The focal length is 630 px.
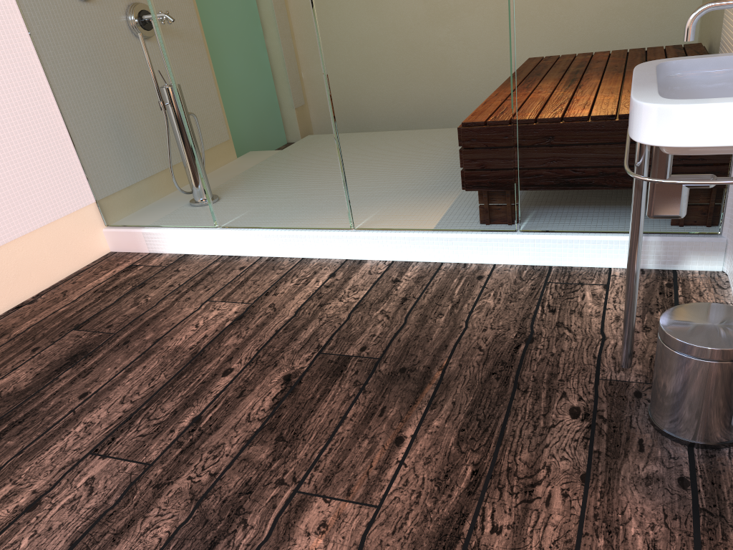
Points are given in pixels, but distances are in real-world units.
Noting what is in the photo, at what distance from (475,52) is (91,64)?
5.43ft

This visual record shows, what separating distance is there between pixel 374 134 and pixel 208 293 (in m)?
0.92

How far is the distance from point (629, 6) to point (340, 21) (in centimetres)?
96

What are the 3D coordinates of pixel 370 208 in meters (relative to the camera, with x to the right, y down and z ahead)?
(0.02, -0.38, 2.60)

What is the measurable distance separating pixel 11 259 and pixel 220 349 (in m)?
1.21

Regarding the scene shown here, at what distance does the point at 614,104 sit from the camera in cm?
208

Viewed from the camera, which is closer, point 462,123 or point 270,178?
point 462,123

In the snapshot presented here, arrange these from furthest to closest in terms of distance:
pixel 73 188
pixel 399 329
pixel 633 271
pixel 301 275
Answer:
pixel 73 188
pixel 301 275
pixel 399 329
pixel 633 271

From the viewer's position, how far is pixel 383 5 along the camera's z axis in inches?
86.2

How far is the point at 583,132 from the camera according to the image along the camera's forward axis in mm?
2156

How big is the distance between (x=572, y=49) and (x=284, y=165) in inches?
47.0

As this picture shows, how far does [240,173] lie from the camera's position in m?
2.74

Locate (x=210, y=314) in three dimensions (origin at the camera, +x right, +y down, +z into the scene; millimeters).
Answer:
(-599, 52, 2429)

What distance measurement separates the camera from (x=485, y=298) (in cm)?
226

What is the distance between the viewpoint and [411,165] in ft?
8.00

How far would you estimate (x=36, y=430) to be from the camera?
188cm

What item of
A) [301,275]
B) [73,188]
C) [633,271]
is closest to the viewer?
[633,271]

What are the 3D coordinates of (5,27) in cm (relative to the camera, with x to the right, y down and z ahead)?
(-151, -114, 265)

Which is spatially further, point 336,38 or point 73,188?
point 73,188

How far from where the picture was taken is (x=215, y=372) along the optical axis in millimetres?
2042

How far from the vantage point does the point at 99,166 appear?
2.99m

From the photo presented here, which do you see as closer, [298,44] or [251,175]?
[298,44]

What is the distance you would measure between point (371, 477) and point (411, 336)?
65 centimetres
